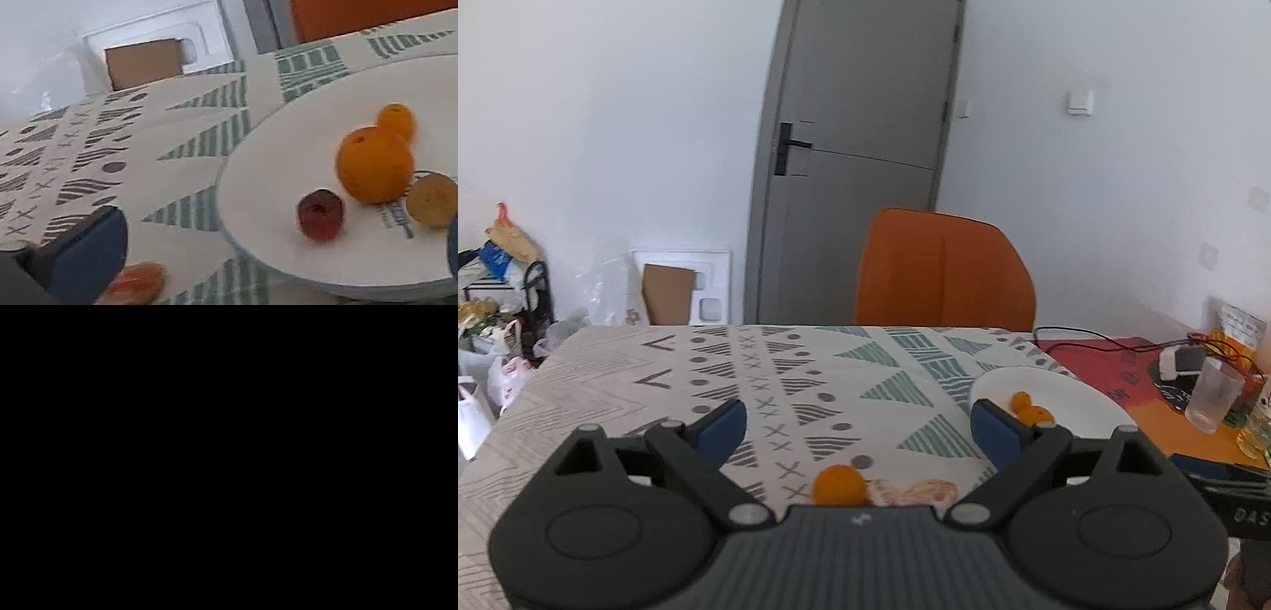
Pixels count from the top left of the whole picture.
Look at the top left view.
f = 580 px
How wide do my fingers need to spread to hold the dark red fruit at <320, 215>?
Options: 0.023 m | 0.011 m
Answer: 0.023 m
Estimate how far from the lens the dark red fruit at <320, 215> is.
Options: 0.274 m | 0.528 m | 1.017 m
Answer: 0.274 m
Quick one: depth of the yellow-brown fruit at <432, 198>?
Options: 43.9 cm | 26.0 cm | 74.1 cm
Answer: 26.0 cm
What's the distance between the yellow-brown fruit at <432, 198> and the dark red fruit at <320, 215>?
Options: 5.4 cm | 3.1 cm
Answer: 5.4 cm
